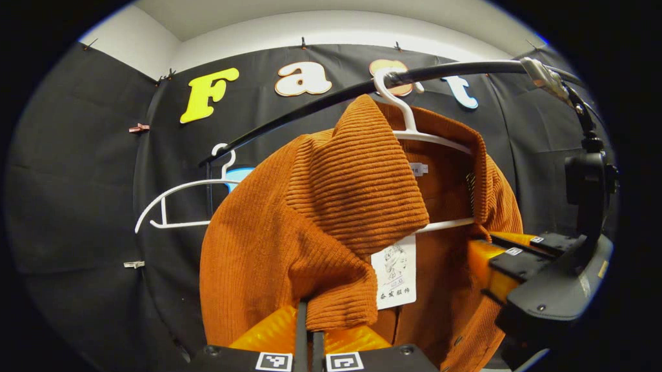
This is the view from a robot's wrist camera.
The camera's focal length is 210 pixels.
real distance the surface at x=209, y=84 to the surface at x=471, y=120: 1.24 m
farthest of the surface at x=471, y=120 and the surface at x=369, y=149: the surface at x=471, y=120
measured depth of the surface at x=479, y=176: 0.17 m
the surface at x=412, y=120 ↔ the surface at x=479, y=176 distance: 0.09 m
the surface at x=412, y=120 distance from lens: 0.18 m
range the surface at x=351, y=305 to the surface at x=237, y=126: 0.82 m
